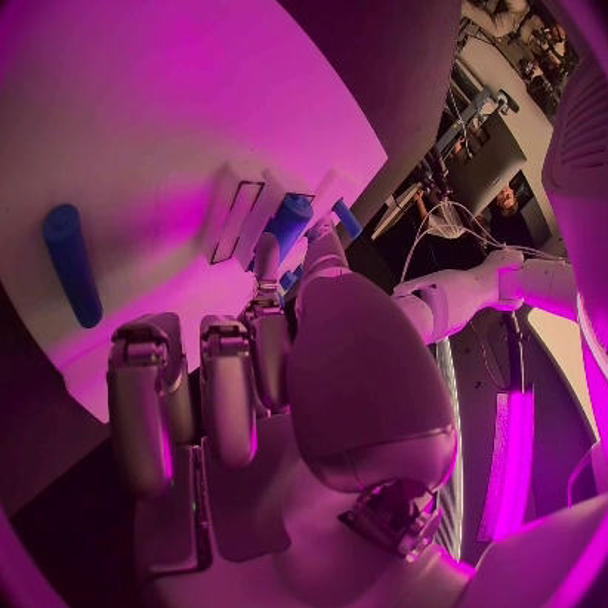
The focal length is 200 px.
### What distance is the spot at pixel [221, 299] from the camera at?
approx. 20.4 cm

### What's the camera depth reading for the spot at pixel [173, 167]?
approx. 6.6 cm

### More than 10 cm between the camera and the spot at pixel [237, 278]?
yes

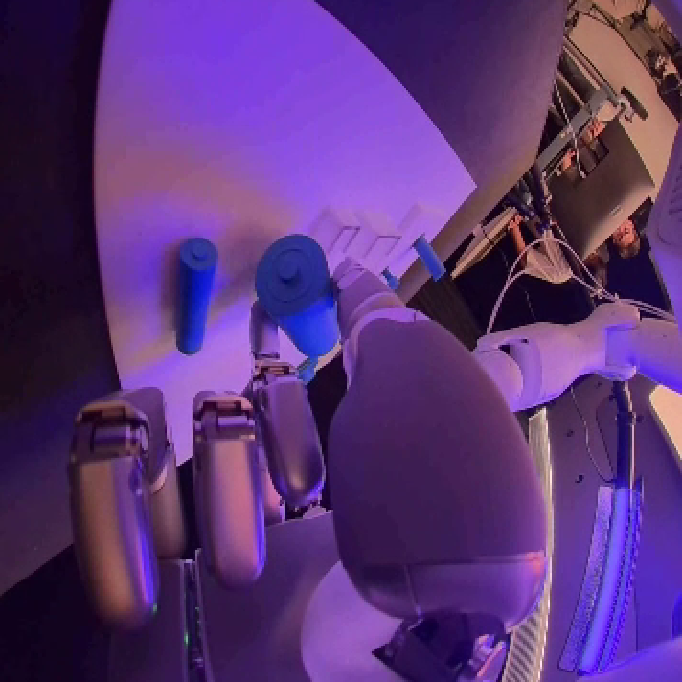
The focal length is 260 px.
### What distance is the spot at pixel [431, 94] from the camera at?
approx. 11.5 cm

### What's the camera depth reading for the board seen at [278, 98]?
approx. 6.8 cm

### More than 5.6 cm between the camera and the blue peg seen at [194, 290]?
yes

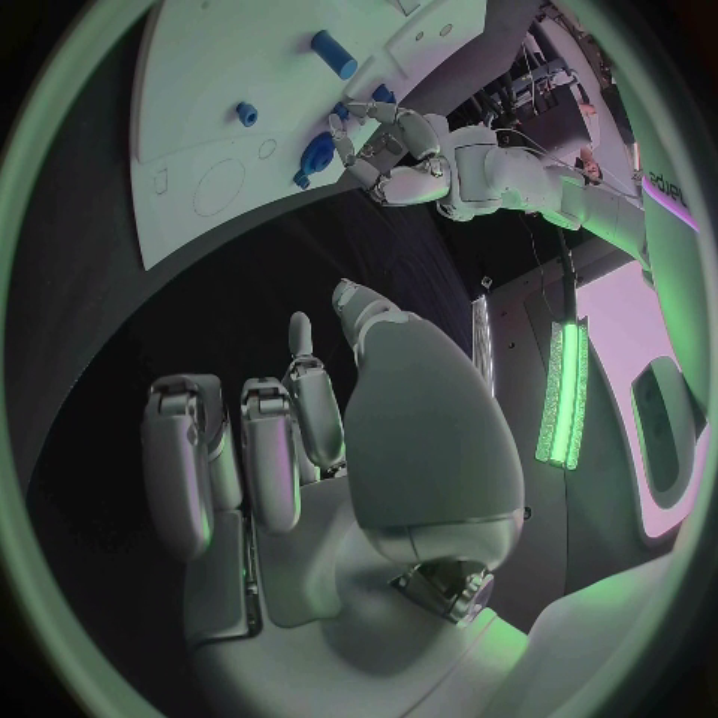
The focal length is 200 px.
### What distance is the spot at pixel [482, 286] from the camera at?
approx. 283.0 cm

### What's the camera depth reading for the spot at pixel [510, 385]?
approx. 182.4 cm

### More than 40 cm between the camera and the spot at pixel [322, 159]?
no

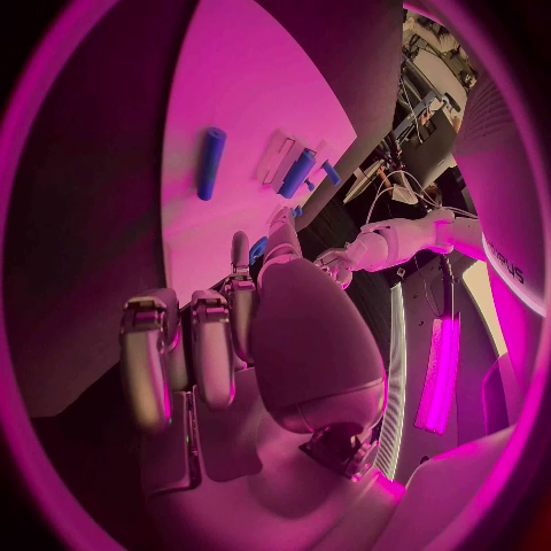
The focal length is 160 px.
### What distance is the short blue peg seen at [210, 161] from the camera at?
approx. 9.3 cm

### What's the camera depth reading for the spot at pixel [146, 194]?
approx. 8.9 cm

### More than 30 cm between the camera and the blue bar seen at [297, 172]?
no

